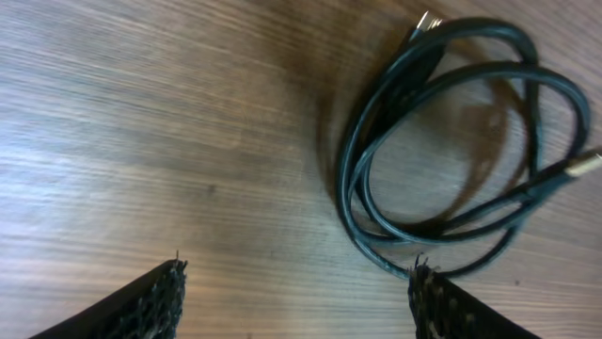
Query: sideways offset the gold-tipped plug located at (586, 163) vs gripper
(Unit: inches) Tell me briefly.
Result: Close to 4.6 in to the right.
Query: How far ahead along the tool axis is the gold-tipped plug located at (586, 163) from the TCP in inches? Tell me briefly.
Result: 1.7 in in the pointing direction.
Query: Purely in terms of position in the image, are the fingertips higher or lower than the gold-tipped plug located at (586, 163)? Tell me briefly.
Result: The fingertips are lower in the image.
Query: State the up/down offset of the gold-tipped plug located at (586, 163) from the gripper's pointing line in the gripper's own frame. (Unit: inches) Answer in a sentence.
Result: Nudge it 0.8 in up.
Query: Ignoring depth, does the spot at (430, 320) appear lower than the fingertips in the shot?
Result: Yes.
